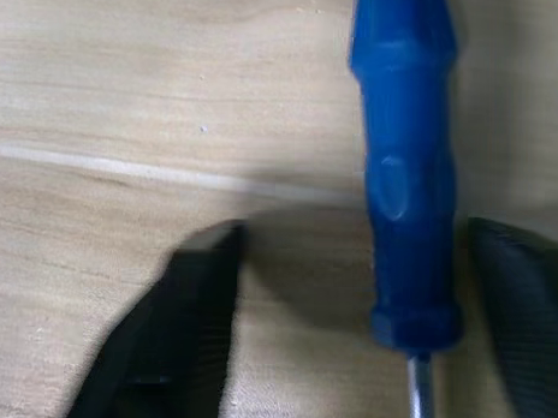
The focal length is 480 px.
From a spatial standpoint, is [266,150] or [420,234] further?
[266,150]

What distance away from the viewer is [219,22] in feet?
0.374

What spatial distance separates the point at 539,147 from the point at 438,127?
0.027 metres

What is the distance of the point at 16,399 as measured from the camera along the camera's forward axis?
0.112 m

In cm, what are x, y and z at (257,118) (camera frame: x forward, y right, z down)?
(11.0, -0.5, -2.1)

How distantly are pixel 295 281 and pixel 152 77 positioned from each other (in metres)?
0.060

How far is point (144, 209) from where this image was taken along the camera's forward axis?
112mm

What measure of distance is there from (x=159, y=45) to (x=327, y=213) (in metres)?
0.058

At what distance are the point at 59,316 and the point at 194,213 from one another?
0.039m

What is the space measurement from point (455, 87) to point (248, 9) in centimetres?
5.2

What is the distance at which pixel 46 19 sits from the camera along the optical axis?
0.121 metres

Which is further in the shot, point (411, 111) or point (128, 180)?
point (128, 180)

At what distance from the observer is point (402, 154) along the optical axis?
0.088 metres

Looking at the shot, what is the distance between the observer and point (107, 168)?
0.115 m

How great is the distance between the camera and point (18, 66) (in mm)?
121

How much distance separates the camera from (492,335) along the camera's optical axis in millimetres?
87

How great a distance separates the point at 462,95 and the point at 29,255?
106 mm

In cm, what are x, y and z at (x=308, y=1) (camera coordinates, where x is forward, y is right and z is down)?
(11.1, 0.7, -5.0)

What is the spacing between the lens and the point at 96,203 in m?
0.114

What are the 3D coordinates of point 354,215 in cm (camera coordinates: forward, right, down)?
(10.4, 1.7, 0.1)

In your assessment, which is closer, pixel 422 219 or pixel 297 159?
pixel 422 219
